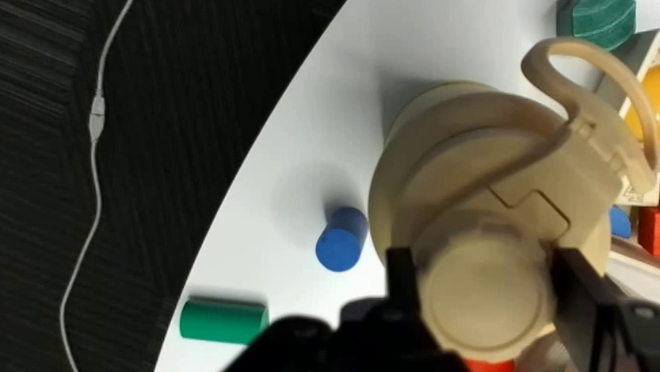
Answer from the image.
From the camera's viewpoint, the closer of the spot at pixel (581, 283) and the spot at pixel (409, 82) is the spot at pixel (581, 283).
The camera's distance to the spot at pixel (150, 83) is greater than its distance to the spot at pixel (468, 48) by 843 mm.
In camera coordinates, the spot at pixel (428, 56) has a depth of 395 mm.
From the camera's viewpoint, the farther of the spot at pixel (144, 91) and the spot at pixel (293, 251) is the spot at pixel (144, 91).
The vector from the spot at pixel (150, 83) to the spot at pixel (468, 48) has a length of 966 mm.
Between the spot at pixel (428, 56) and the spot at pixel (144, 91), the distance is 959 mm.
